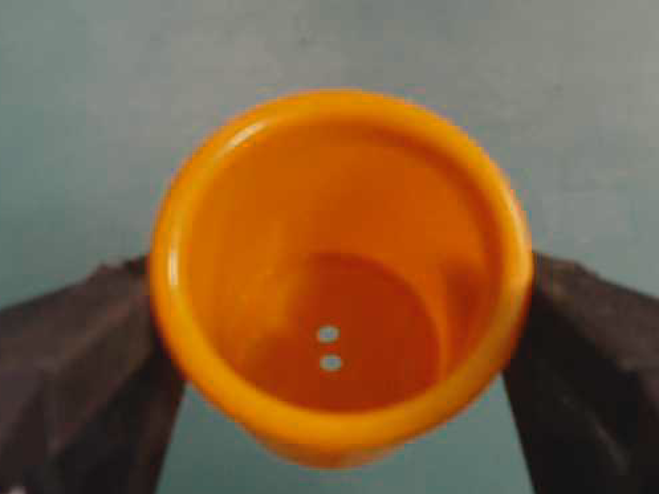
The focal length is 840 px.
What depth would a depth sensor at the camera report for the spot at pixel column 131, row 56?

11.2 inches

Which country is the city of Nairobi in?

Nairobi is in Kenya.

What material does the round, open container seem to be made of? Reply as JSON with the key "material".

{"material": "plastic"}

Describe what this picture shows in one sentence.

An orange cup with two small pale dots at its bottom is seen from above between two dark gripper fingers, over a plain grey-green surface.

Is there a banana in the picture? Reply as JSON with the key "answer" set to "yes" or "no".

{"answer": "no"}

